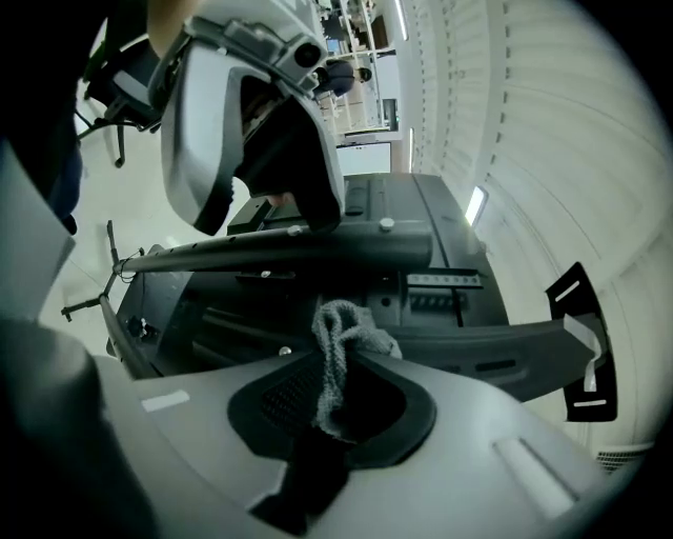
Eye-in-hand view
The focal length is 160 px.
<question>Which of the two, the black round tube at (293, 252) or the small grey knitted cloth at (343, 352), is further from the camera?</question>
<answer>The black round tube sits farther back.</answer>
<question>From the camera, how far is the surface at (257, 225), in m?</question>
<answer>Roughly 0.428 m.</answer>
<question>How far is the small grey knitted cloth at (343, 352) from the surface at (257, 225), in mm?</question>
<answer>Estimated: 447 mm.</answer>
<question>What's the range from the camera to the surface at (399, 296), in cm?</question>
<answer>Around 15.2 cm.</answer>
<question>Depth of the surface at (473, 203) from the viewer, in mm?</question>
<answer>Estimated at 1239 mm.</answer>
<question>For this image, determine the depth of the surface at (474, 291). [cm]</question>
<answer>Approximately 22.4 cm.</answer>
